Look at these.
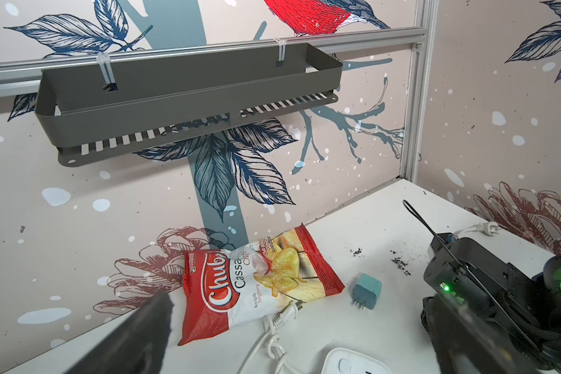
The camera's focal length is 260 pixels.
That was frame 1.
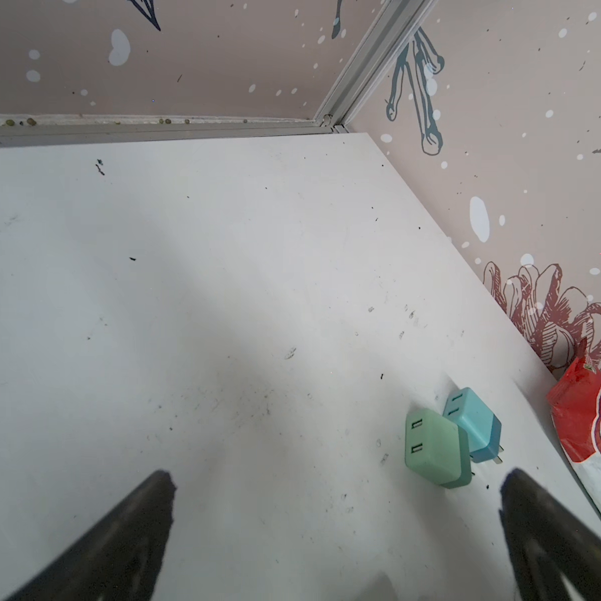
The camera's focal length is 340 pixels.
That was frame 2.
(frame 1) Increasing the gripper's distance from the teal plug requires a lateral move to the left.
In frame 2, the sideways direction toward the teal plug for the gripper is right.
